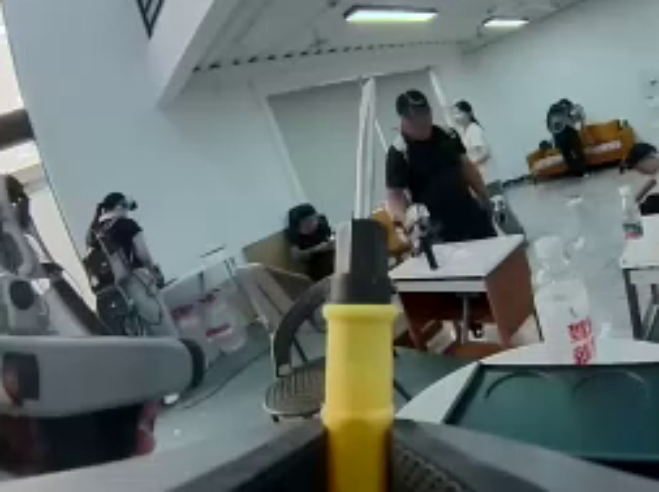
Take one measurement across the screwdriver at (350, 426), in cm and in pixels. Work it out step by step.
True span ≈ 1.7 cm
Edge pixels: (326, 426), (389, 427)
Span in the image = √((389 - 326)² + (427 - 426)²) = 63 px
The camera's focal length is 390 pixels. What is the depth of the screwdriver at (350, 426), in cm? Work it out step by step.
Distance = focal length × true span / span in the image = 390 × 1.7 / 63 = 10.5 cm
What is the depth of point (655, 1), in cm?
420.1
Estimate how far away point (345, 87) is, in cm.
492.3
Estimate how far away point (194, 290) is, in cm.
324.2
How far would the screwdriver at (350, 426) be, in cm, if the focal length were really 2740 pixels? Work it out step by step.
Distance = focal length × true span / span in the image = 2740 × 1.7 / 63 = 73.9 cm
